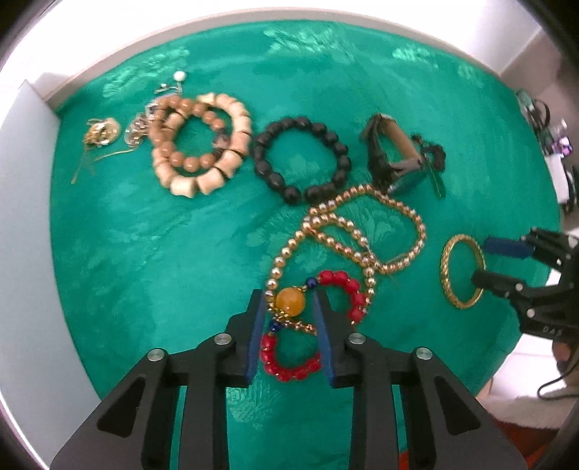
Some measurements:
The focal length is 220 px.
In camera coordinates, pixel (x=418, y=299) has a depth of 6 inches.
The direct distance between pixel (x=353, y=75) and pixel (x=450, y=161) works out to 6 inches.
A straight line from pixel (x=418, y=299) to pixel (x=293, y=278) would be 4 inches long.
Measured from the camera, the farther of pixel (x=115, y=345) and pixel (x=353, y=75) is pixel (x=353, y=75).
Measured from the camera, pixel (x=450, y=161) sits behind pixel (x=293, y=278) by 2 inches.
From the lens, pixel (x=171, y=221) is about 5 inches away.
